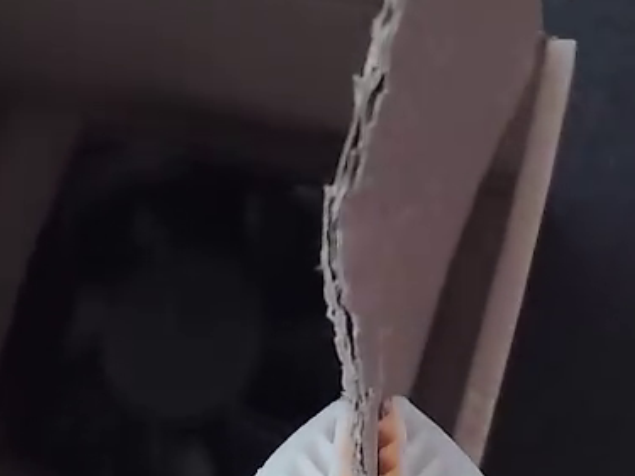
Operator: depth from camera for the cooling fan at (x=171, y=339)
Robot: I'd estimate 22.9 centimeters.
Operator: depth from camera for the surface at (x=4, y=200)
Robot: I'd estimate 26.8 centimeters.
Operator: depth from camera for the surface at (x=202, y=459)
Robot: I'd estimate 22.6 centimeters.
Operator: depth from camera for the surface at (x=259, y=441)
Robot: I'd estimate 22.3 centimeters.
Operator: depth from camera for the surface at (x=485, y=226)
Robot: I'd estimate 16.2 centimeters.
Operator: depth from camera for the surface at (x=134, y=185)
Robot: I'd estimate 24.7 centimeters.
